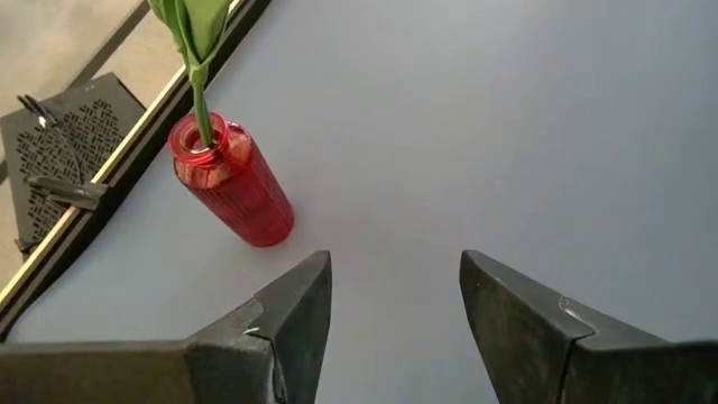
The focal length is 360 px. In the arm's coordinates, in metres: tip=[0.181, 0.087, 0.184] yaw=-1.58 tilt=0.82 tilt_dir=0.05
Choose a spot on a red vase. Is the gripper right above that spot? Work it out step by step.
Red vase: pixel (235, 192)
Going straight down, the gripper lands at: (391, 343)
Offset right in the image ≈ -0.097 m
Offset up in the image ≈ 0.079 m
Image right, in the arm's axes = (cos(yaw), sin(yaw)) = (cos(-1.58), sin(-1.58)) = (-0.009, -1.000)
Image up, in the arm's axes = (-sin(yaw), cos(yaw)) = (1.000, -0.009)
Move = offset right · image right + offset up · image up = -0.097 · (-0.009, -1.000) + 0.079 · (1.000, -0.009) = (0.080, 0.096) m
Goal = tip + move = (0.181, 0.087) + (0.080, 0.096) = (0.261, 0.183) m
Length of the move = √(0.080² + 0.096²) = 0.125 m
Lined up (within 0.02 m)? 0.125 ≥ 0.02, so no
